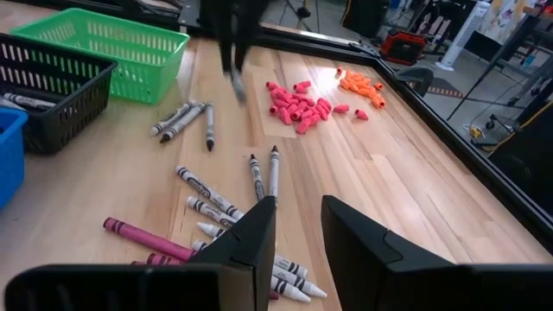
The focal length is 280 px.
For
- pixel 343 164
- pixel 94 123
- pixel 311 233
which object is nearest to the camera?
pixel 311 233

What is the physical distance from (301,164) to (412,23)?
147.65 inches

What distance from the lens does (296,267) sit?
0.683 ft

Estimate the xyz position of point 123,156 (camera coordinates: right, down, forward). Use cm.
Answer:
(-14.1, 0.0, 25.9)

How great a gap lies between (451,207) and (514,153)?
2.06m

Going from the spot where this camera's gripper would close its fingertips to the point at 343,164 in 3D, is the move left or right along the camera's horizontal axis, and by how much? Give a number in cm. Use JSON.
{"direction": "right", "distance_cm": 7.0}

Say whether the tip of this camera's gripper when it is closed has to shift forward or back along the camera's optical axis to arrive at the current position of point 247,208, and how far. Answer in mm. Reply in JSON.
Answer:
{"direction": "forward", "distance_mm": 138}

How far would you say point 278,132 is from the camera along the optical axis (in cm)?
35.0

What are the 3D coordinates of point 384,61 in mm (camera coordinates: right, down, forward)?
(247, -213, 627)

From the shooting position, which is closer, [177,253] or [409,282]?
[409,282]

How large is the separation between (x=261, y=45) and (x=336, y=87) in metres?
0.19

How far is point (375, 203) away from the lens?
11.51 inches

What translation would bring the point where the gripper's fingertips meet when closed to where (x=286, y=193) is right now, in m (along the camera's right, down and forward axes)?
(0.001, 0.017, 0.165)

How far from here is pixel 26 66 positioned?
285mm

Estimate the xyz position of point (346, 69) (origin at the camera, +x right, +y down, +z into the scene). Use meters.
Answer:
(0.151, -0.183, 0.588)

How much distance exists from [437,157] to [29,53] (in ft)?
1.65

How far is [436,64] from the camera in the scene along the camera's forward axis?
3.49 metres

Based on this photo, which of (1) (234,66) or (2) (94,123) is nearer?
(1) (234,66)

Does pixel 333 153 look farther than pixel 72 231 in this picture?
Yes

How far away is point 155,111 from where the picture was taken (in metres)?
0.32

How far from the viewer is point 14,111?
0.19m

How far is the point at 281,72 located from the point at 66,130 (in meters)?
0.35

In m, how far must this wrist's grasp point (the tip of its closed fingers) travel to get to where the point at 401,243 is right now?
0.05

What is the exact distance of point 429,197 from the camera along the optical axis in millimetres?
322

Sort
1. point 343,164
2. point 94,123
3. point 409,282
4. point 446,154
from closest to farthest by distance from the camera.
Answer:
point 409,282, point 94,123, point 343,164, point 446,154

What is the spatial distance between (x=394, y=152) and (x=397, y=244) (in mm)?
343

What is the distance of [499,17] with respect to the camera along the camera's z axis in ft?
11.03
